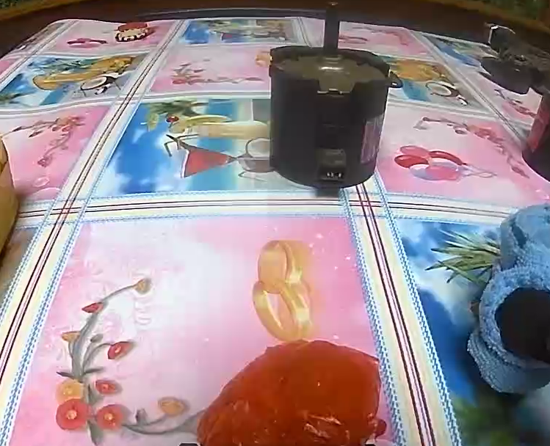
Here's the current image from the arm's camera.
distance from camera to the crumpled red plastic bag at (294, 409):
10.1 cm
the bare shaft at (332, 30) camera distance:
22.0 cm
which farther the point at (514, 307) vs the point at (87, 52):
The point at (87, 52)
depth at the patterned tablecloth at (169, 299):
17.3 cm
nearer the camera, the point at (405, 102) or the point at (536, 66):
The point at (405, 102)
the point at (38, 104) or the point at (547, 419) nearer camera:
The point at (547, 419)
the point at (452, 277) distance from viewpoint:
18.9 cm
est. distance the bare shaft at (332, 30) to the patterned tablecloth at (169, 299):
15.6 cm
